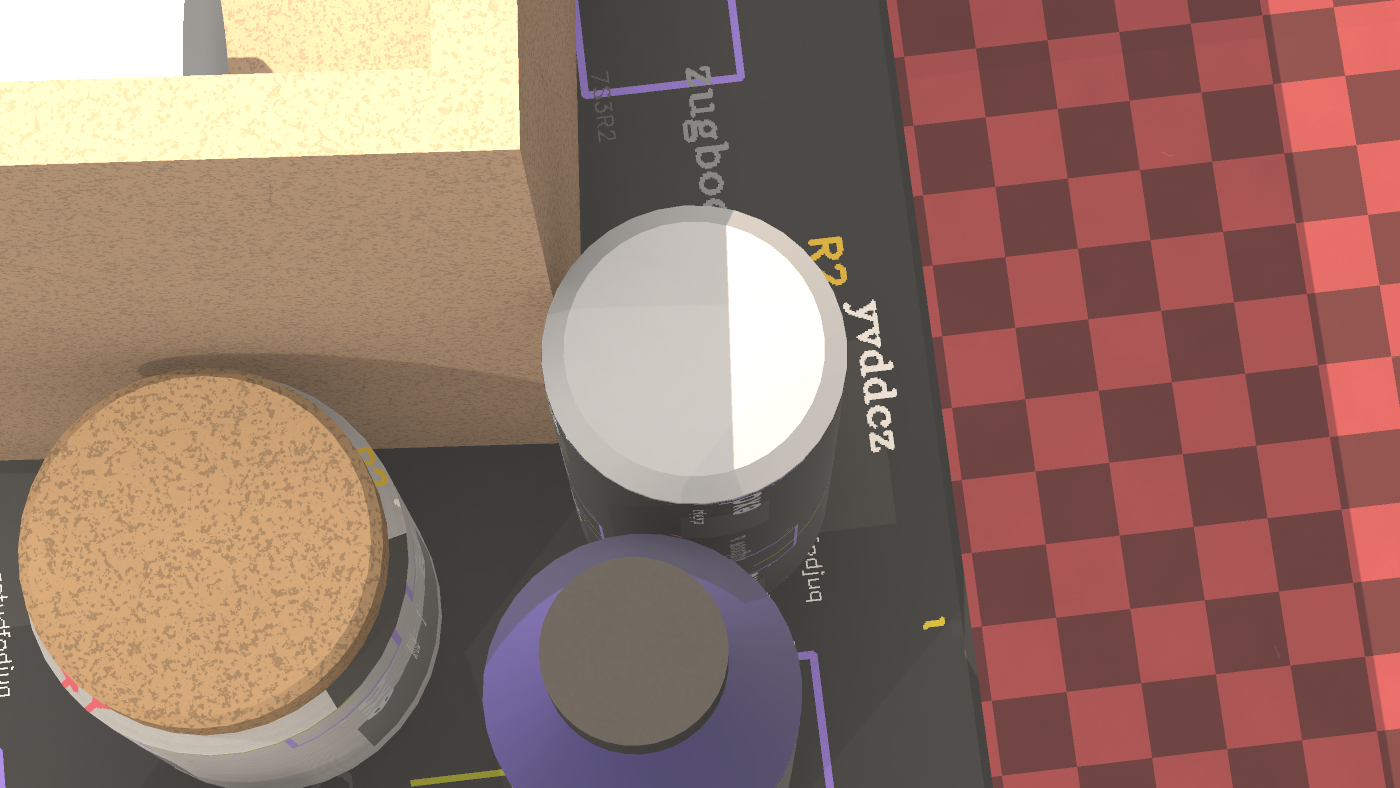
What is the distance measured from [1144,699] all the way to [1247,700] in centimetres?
4.7

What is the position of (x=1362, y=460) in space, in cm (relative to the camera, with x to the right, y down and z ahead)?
(30.8, 3.1, 155.8)

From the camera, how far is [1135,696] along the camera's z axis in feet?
5.038

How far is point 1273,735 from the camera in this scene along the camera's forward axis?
60.28 inches

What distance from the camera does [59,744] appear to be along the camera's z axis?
696 mm

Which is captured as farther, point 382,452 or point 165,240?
point 382,452

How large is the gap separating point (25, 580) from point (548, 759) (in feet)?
0.361

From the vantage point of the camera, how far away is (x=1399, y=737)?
5.021 feet

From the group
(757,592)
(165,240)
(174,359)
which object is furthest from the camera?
(174,359)

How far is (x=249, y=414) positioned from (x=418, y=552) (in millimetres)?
55

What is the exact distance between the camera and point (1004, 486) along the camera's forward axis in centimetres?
155.7

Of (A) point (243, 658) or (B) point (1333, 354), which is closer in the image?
(A) point (243, 658)

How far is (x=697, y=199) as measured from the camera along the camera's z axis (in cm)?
72.0

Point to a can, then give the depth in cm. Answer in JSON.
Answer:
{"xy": [698, 386], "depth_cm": 57.4}

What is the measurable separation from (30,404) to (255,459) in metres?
0.070

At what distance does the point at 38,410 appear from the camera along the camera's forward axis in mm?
661

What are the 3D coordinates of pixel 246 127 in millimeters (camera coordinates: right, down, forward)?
(-67, -39, 495)

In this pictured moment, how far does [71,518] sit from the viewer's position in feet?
1.988
